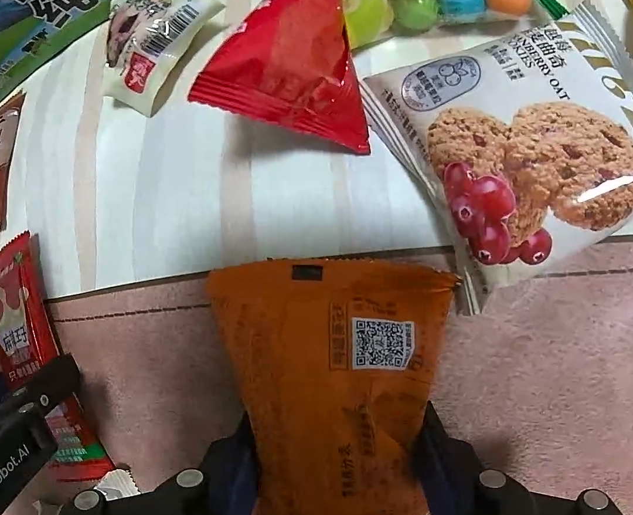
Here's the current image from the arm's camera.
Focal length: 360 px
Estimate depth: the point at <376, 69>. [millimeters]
~106 millimetres
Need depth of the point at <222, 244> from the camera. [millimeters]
~118 millimetres
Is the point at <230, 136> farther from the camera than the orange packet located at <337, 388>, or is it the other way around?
The point at <230, 136>
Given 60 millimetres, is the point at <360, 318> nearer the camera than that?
No
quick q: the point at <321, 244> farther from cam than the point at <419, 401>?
Yes
